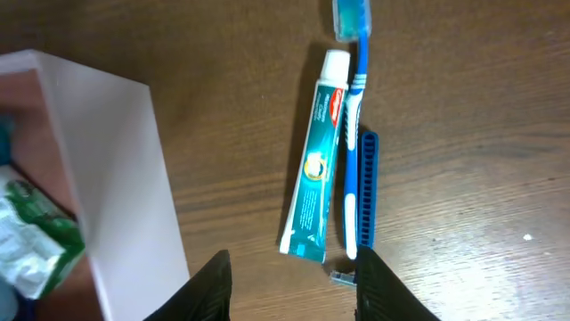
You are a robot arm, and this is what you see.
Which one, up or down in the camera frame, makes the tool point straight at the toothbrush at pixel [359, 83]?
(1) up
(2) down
1
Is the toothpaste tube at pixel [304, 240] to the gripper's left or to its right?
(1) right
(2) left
1
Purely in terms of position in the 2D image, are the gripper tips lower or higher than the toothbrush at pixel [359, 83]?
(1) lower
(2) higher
1
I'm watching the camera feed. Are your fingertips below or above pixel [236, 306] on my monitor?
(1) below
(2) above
2
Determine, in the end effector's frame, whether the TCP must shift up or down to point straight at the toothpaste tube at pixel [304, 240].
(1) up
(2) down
2
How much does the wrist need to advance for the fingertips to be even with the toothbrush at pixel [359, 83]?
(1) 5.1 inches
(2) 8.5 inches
1
